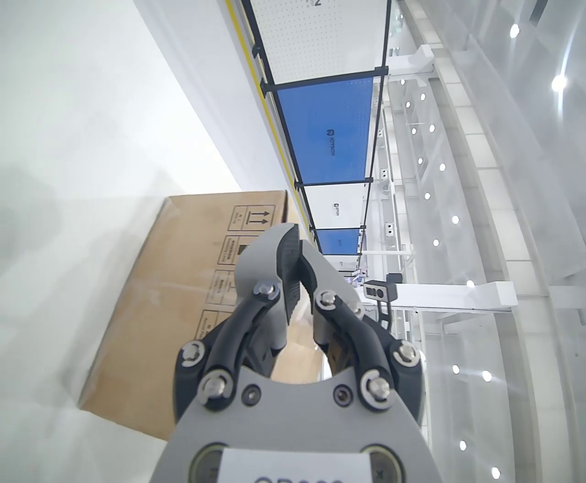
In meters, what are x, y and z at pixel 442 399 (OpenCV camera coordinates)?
(3.683, 4.069, 5.327)

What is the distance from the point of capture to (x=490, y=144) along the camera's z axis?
491.3 centimetres

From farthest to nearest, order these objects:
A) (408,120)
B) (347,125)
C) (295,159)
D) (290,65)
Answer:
(408,120) > (295,159) > (347,125) > (290,65)

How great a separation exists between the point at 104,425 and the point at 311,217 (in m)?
3.902

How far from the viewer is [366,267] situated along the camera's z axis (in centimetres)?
611.3

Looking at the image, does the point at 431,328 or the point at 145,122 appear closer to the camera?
the point at 145,122

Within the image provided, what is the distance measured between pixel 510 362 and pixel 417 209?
4.344 meters

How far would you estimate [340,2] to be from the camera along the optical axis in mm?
1461

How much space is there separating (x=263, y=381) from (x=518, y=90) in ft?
22.836

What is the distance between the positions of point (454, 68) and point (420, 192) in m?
3.508

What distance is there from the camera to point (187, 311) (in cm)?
19.5

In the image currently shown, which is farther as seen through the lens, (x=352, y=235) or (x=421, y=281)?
(x=421, y=281)

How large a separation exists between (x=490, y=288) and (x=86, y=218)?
5955mm

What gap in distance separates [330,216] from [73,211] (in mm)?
3854

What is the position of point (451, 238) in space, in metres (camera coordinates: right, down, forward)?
(3.929, -0.062, 5.536)

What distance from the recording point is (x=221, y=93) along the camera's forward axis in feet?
4.675

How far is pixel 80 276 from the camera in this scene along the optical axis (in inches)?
7.24

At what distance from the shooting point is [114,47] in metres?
0.202

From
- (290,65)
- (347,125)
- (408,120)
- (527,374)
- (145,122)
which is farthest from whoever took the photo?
(408,120)

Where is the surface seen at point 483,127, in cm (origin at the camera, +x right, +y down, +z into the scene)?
(451.5, -280.7, 505.8)

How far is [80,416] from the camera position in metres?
0.173

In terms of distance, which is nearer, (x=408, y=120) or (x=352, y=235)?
(x=352, y=235)

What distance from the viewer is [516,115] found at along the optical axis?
4.213m
